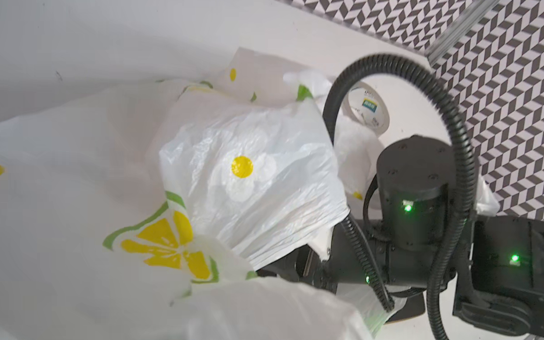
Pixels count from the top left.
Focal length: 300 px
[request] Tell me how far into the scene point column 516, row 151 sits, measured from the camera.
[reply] 62 cm
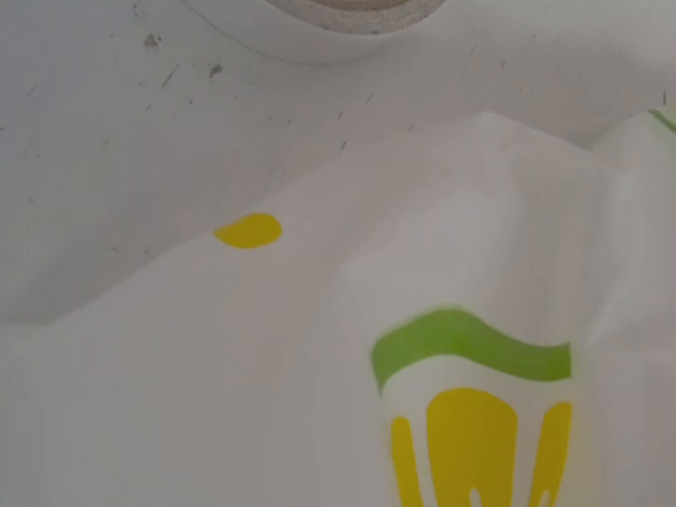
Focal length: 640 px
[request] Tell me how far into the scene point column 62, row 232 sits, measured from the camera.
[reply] 15 cm
